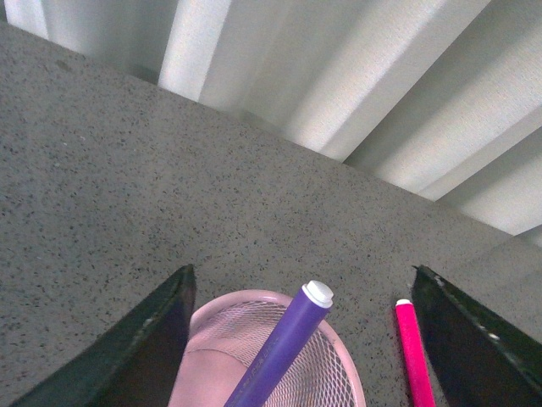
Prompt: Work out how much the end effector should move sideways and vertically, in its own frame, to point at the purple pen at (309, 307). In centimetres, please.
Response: Go 0.6 centimetres to the right and 3.0 centimetres down.

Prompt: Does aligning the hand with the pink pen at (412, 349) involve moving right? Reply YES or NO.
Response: YES

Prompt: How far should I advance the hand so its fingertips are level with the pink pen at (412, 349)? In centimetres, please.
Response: Roughly 11.0 centimetres.

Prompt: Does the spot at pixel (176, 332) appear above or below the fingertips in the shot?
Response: In the shot, the spot at pixel (176, 332) is below the fingertips.

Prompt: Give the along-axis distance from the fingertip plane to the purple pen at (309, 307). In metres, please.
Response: Looks like 0.018 metres.

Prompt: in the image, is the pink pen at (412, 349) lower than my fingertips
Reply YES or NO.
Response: YES.

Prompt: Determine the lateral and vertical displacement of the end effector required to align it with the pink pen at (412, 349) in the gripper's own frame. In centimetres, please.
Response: The in-plane displacement from the gripper axis to the pink pen at (412, 349) amounts to 11.2 centimetres to the right and 17.8 centimetres down.

